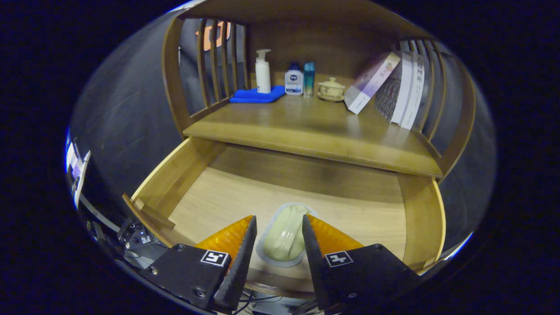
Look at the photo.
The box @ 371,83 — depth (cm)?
24.1

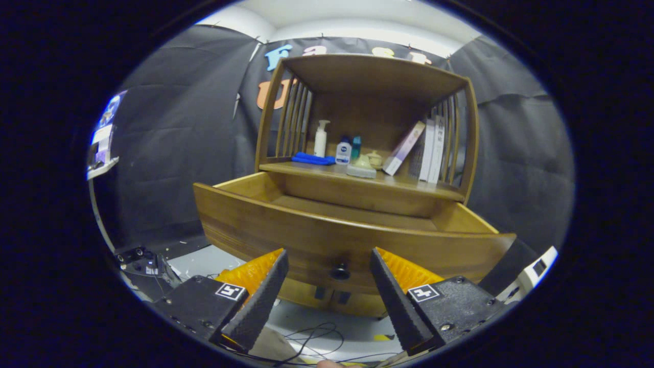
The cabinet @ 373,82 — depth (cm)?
44.8

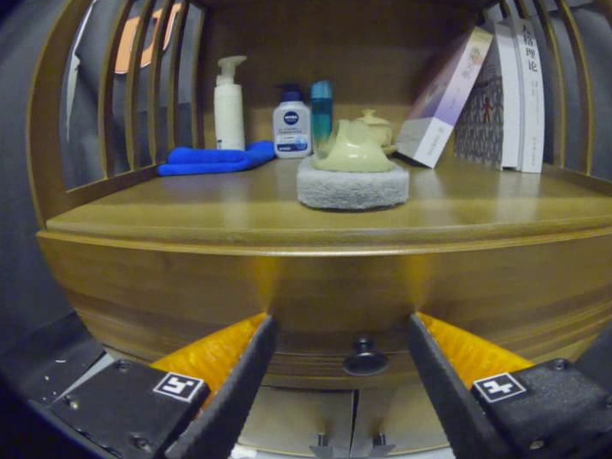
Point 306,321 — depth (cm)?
14.4

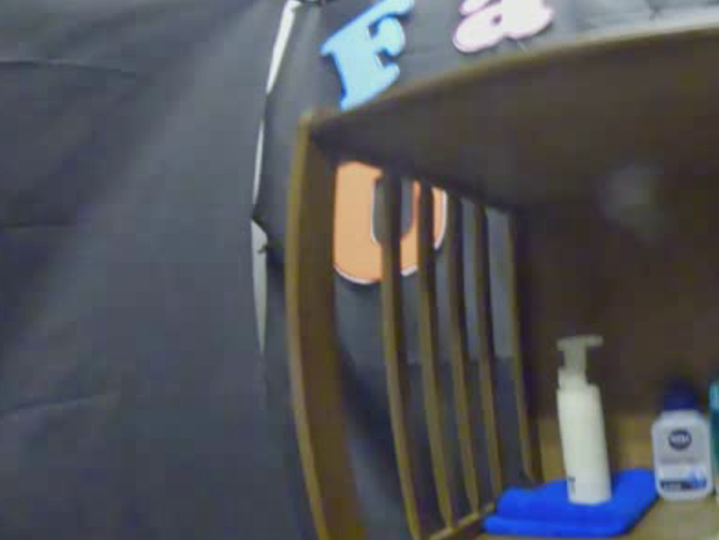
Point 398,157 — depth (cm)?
48.3

